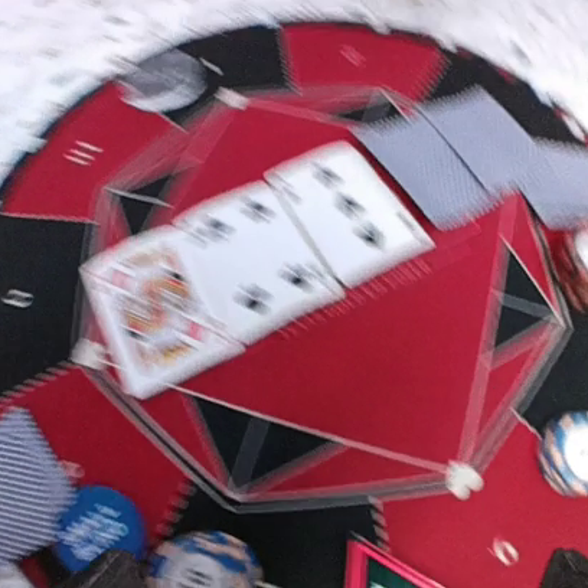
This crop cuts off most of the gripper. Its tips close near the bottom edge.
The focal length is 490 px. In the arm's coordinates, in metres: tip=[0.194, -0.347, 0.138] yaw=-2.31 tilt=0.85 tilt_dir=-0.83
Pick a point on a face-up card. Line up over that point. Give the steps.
Face-up card: at (361, 228)
Where the gripper would land: (313, 554)
Gap right in the image ≈ 0.025 m
Gap up in the image ≈ 0.176 m
Image right, in the arm's axes = (cos(yaw), sin(yaw)) = (cos(-2.31), sin(-2.31)) = (-0.674, -0.739)
Image up, in the arm's axes = (-sin(yaw), cos(yaw)) = (0.739, -0.674)
Move = gap right * image right + gap up * image up = 0.025 * (-0.674, -0.739) + 0.176 * (0.739, -0.674) = (0.113, -0.137) m
Target = tip + move = (0.194, -0.347) + (0.113, -0.137) = (0.307, -0.484) m
Distance to move = sqrt(0.113^2 + (-0.137)^2) = 0.178 m
Lined up before moving (within 0.02 m)? 0.178 >= 0.02, so no
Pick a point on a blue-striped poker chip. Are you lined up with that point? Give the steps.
Blue-striped poker chip: at (203, 574)
Where the gripper would land: (313, 554)
Gap right in the image ≈ -0.047 m
Gap up in the image ≈ -0.011 m
Image right, in the arm's axes = (cos(yaw), sin(yaw)) = (cos(-2.31), sin(-2.31)) = (-0.674, -0.739)
Image up, in the arm's axes = (-sin(yaw), cos(yaw)) = (0.739, -0.674)
Move = gap right * image right + gap up * image up = -0.047 * (-0.674, -0.739) + (-0.011) * (0.739, -0.674) = (0.024, 0.042) m
Target = tip + move = (0.194, -0.347) + (0.024, 0.042) = (0.218, -0.305) m
Distance to move = sqrt(0.024^2 + 0.042^2) = 0.048 m
Lined up (within 0.02 m)? 0.048 >= 0.02, so no
